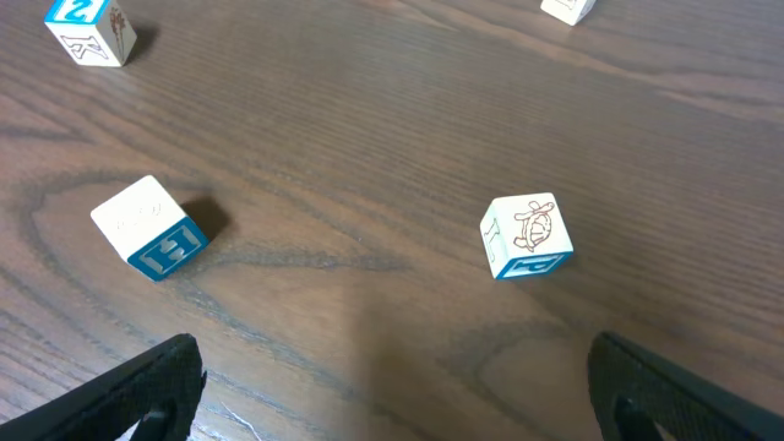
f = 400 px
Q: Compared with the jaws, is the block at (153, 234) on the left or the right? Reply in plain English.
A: Confirmed: left.
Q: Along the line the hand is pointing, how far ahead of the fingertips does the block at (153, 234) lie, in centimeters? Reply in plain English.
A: 7.6 centimeters in the pointing direction.
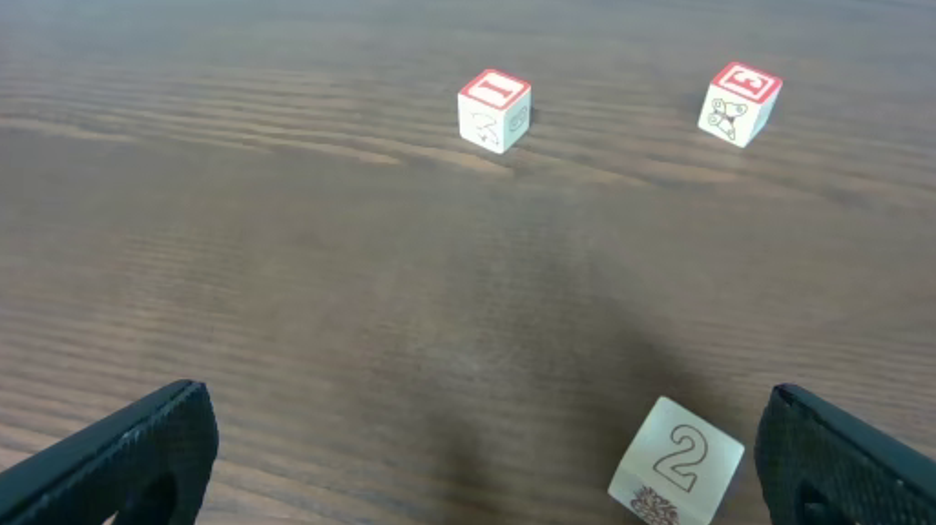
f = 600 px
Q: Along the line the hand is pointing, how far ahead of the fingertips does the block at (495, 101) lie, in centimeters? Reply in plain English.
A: 23.6 centimeters in the pointing direction.
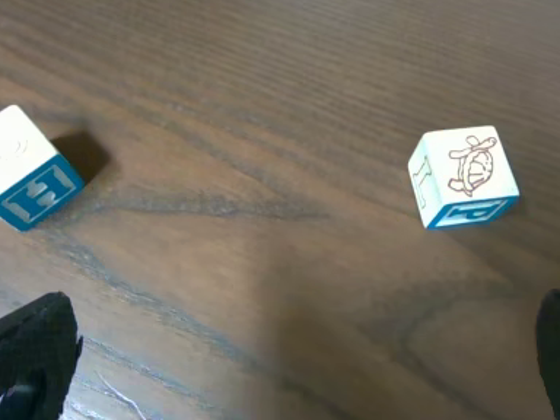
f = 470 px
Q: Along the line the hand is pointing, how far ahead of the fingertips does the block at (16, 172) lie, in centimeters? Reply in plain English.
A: 7.7 centimeters in the pointing direction.
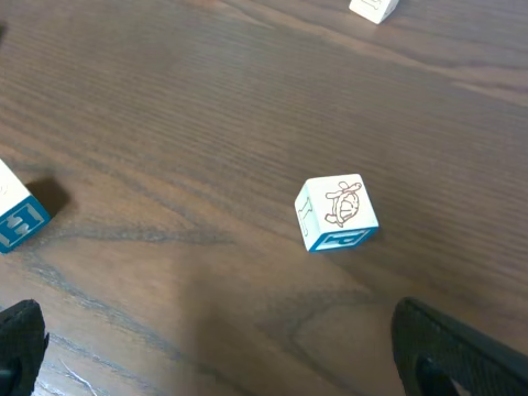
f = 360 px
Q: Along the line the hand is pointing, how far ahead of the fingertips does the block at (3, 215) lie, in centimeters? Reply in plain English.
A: 7.6 centimeters in the pointing direction.
